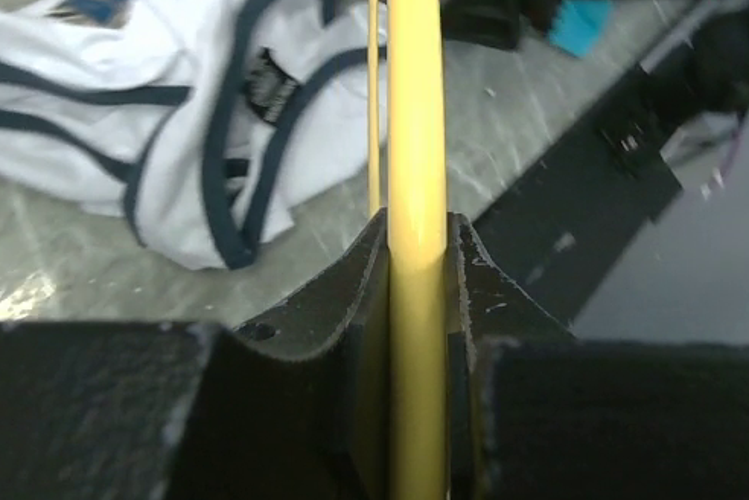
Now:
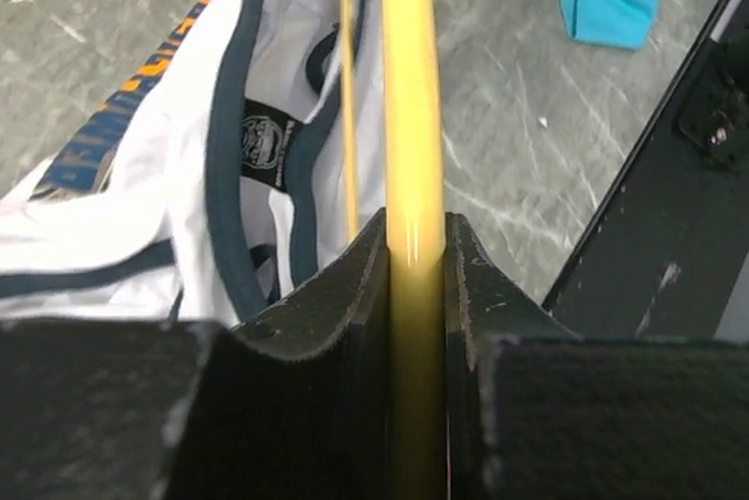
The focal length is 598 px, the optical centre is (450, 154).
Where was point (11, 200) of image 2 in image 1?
[29, 12]
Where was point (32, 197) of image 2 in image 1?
[51, 14]
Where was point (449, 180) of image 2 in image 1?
hidden
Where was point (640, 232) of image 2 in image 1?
[549, 202]
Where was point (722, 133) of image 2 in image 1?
[632, 141]
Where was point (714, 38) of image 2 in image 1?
[643, 68]
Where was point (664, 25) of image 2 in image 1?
[607, 45]
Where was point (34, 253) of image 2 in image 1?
[44, 59]
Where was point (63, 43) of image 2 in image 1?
out of view
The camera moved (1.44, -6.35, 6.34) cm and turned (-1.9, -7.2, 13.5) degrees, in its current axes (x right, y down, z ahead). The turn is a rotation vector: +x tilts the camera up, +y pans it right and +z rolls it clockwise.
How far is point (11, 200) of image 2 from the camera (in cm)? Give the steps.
In image 1: (29, 12)
Lens distortion: small
With the camera's turn undone = (29, 12) rotated by (1.9, 7.2, -13.5) degrees = (109, 90)
Disparity in y = 90 − 200 = -110 px
Pixels from centre = 90 − 154 = -64 px
Depth = (focal length × move down − pixels from centre × move ahead) / disparity = (598 × (-6.35) − (-64) × 6.34) / (-110) = (-3797.3 − (-405.76)) / (-110) = -3391.54 / (-110) = 30.8 cm
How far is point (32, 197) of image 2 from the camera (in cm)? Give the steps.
In image 1: (51, 14)
Lens distortion: small
With the camera's turn undone = (51, 14) rotated by (1.9, 7.2, -13.5) degrees = (128, 87)
Disparity in y = 87 − 197 = -110 px
Pixels from centre = 87 − 154 = -67 px
Depth = (focal length × move down − pixels from centre × move ahead) / disparity = (598 × (-6.35) − (-67) × 6.34) / (-110) = (-3797.3 − (-424.78)) / (-110) = -3372.52 / (-110) = 30.7 cm
